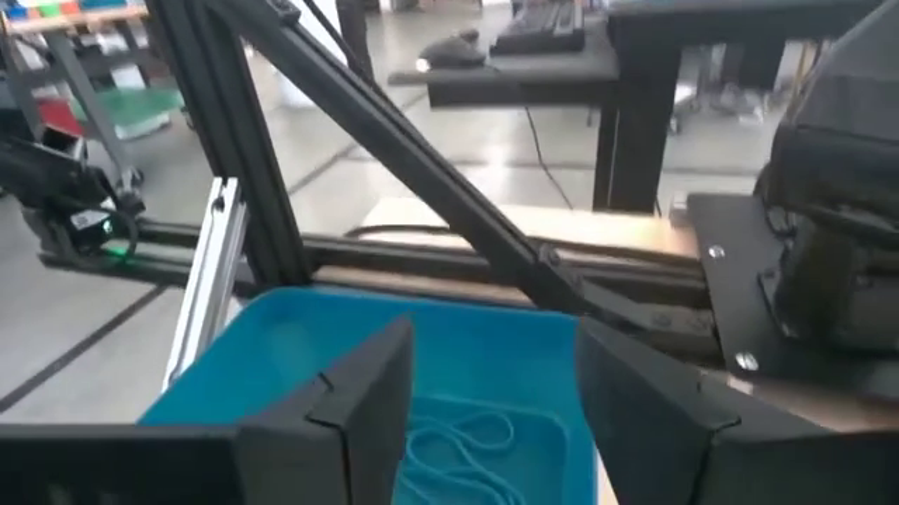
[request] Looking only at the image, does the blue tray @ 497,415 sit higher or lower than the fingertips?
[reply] Lower
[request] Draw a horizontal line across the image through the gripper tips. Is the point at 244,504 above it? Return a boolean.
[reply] False
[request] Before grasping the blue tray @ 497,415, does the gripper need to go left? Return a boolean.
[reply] False
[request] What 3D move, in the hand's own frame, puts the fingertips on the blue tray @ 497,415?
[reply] Right 1.4 cm / down 11.3 cm / forward 10.4 cm
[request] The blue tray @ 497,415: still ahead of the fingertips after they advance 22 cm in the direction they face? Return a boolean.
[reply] False
